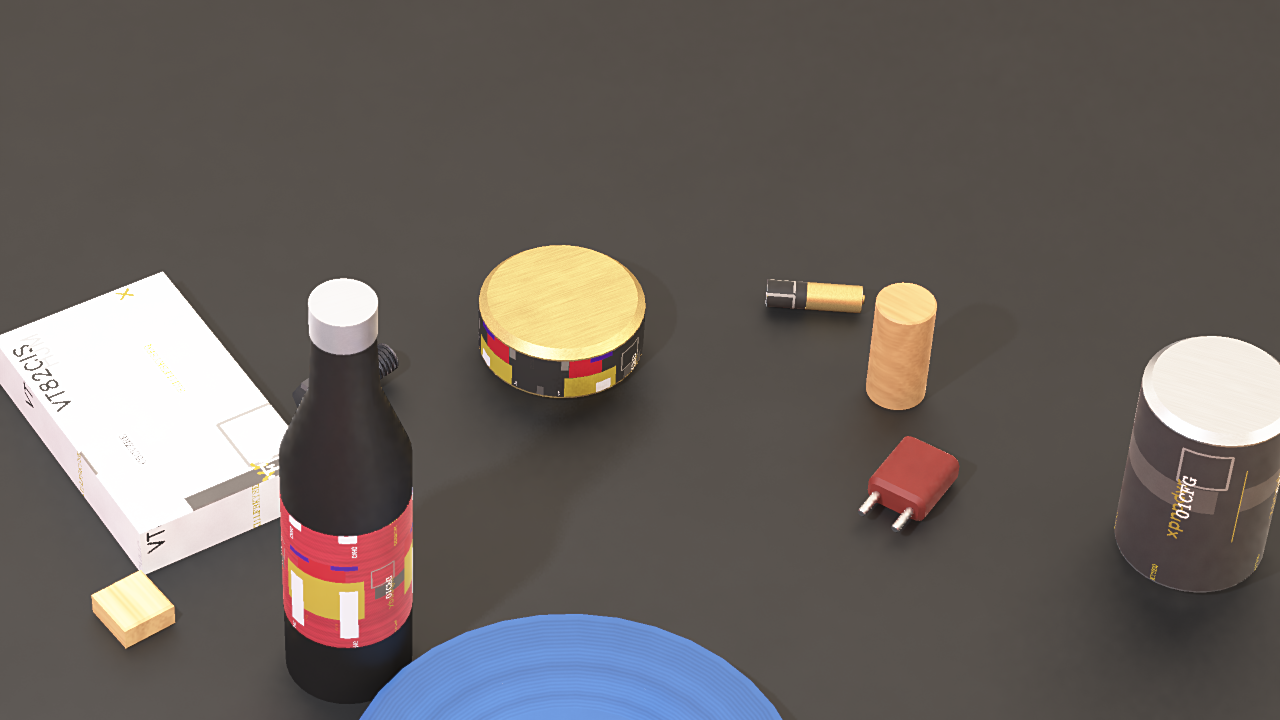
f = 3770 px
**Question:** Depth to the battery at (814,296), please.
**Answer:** 6.4 feet.

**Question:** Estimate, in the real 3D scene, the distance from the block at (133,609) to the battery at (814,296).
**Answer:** 1.3 feet.

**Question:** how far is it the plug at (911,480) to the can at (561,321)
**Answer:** 0.6 feet.

